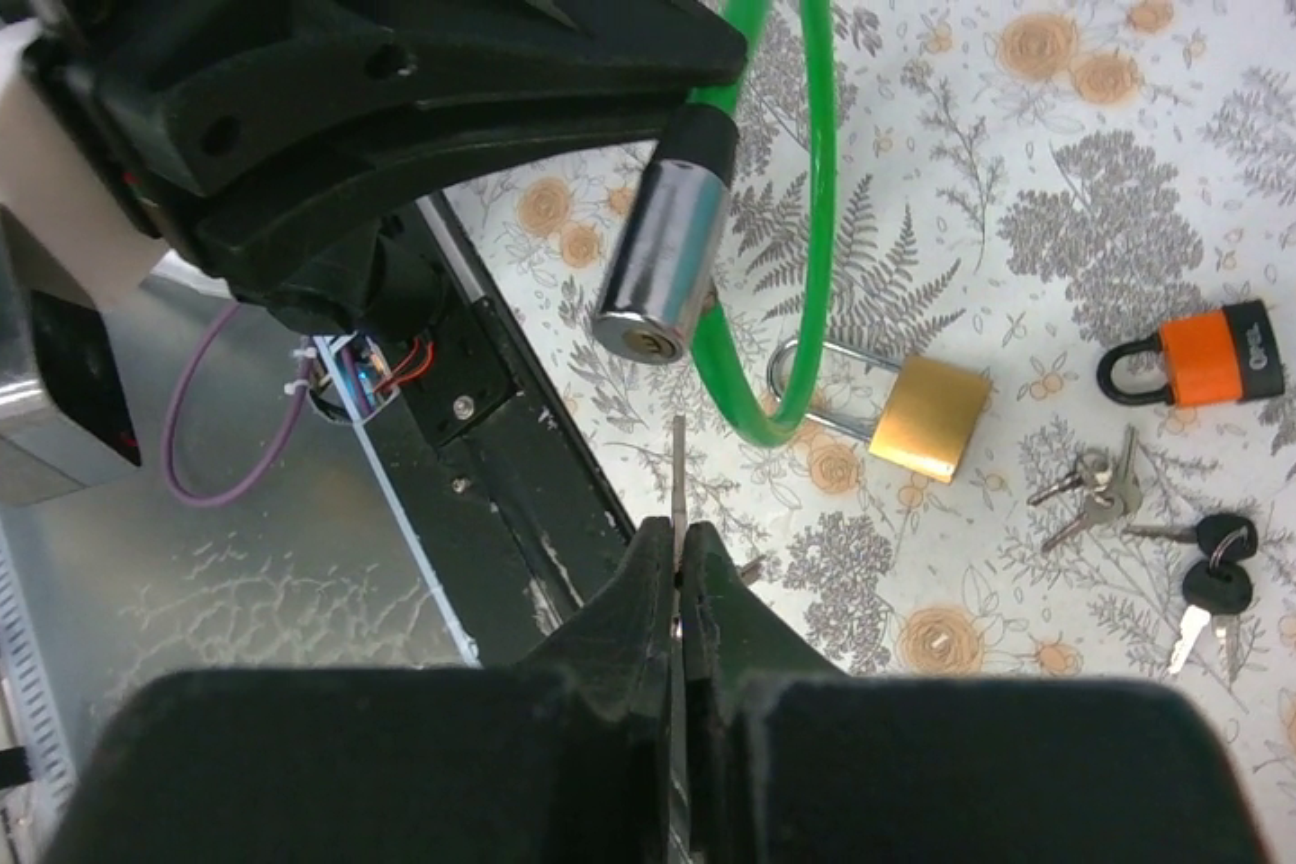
Query: From the camera's view, does putting your hand on the left side of the brass padlock at (918, 436) and pushing move the brass padlock at (918, 436) toward the orange padlock at (1215, 346)?
Result: Yes
Query: To put a marker next to the brass padlock at (918, 436) on the side nearest the key at (1221, 531), should it go on the right or left of the brass padlock at (918, 436) in the photo?
Result: Right
Query: Suppose the gripper picks items starting from the bottom of the frame and working up. Which of the key at (1221, 531) or the orange padlock at (1215, 346) does it pick first?
Result: The key
